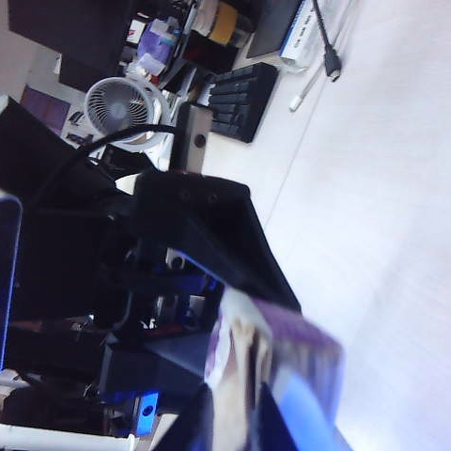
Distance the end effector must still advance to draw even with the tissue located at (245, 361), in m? 0.01m
